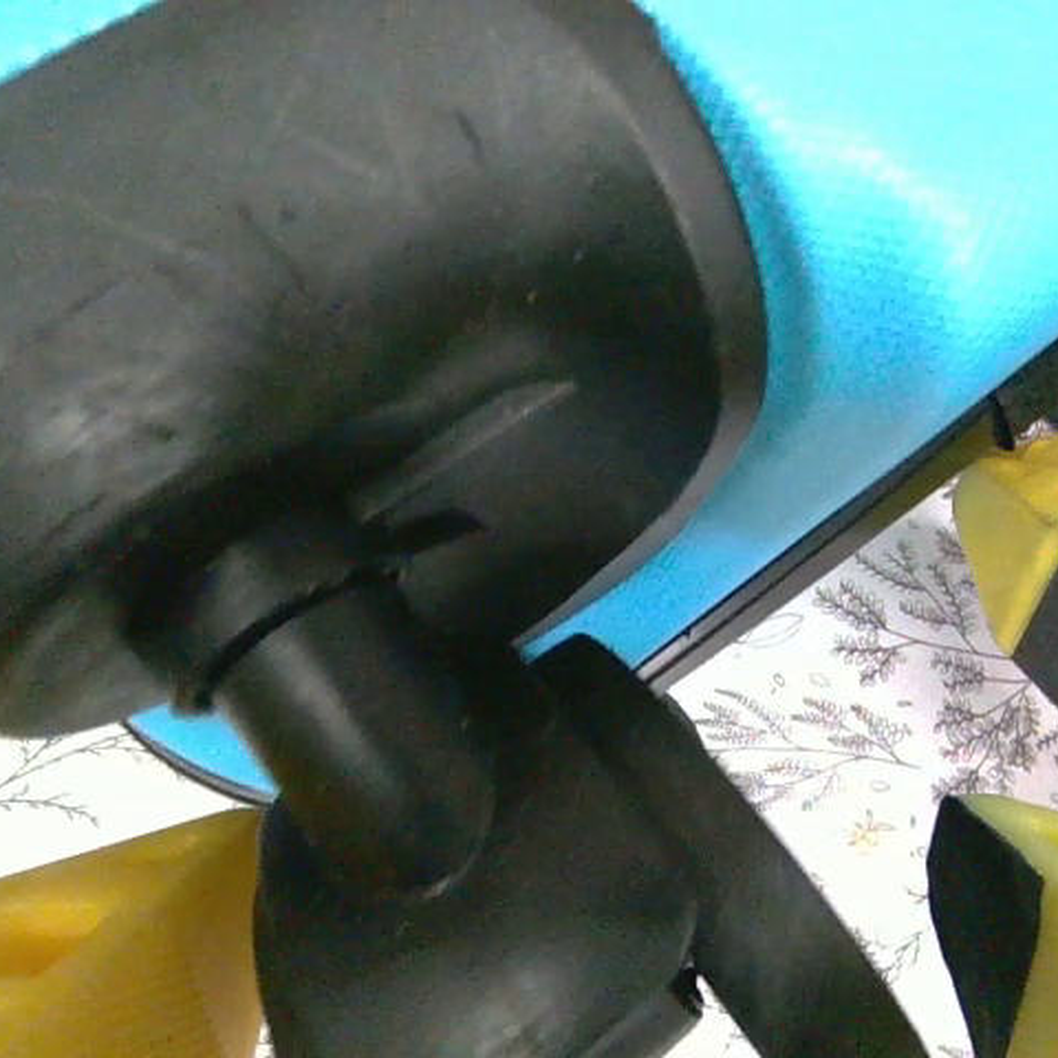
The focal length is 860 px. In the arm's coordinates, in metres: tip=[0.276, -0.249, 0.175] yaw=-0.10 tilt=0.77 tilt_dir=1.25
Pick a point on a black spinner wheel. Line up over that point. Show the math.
Black spinner wheel: pixel (523, 882)
Where the gripper would land: (614, 844)
Offset right in the image: about -0.013 m
Offset up in the image: about -0.001 m
Image right, in the arm's axes = (cos(yaw), sin(yaw)) = (cos(-0.10), sin(-0.10)) = (0.995, -0.100)
Image up, in the arm's axes = (-sin(yaw), cos(yaw)) = (0.100, 0.995)
Move = offset right * image right + offset up * image up = -0.013 * (0.995, -0.100) + (-0.001) * (0.100, 0.995) = (-0.013, 0.000) m
Goal = tip + move = (0.276, -0.249) + (-0.013, 0.000) = (0.263, -0.249) m
Length of the move = sqrt((-0.013)^2 + 0.000^2) = 0.013 m
Lined up to begin with (within 0.02 m)? 0.013 < 0.02, so yes
